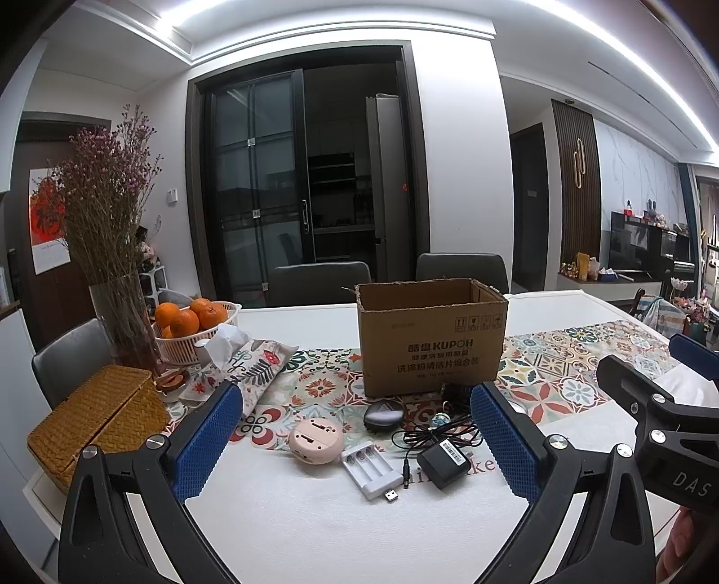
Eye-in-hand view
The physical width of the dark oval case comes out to 56 millimeters.
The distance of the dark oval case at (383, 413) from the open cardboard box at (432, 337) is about 128 millimeters.
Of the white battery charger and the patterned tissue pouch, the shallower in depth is the white battery charger.
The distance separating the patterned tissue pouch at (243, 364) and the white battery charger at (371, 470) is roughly 271 millimeters.
